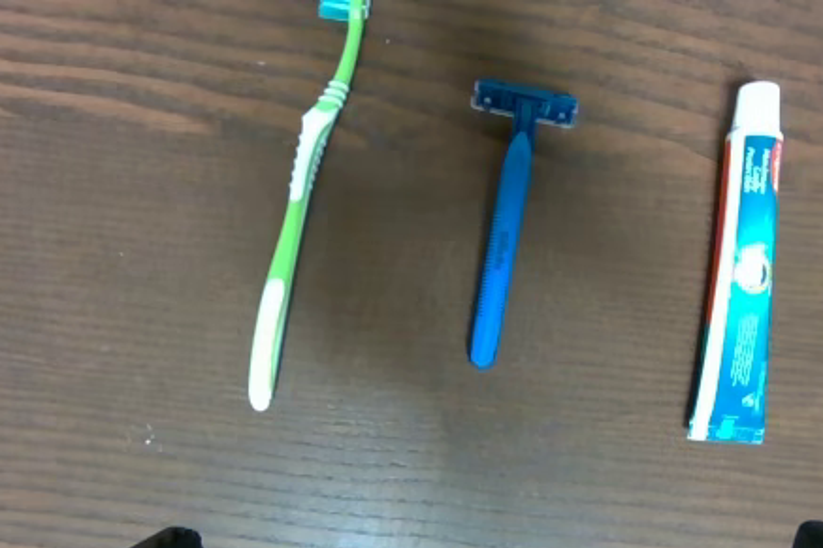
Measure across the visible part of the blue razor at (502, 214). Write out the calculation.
Physical span ≈ 11.1 cm
Endpoints: (473, 365), (528, 88)
Span in pixels = √((528 - 473)² + (365 - 88)²) = 282 px
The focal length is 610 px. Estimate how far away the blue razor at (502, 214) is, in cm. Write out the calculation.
Distance = focal length · physical span / span in pixels = 610 · 11.1 / 282 = 24.0 cm
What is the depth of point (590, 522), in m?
0.246
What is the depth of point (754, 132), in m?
0.239
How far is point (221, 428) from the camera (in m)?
0.236
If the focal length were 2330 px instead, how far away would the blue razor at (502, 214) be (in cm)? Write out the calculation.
Distance = focal length · physical span / span in pixels = 2330 · 11.1 / 282 = 91.7 cm
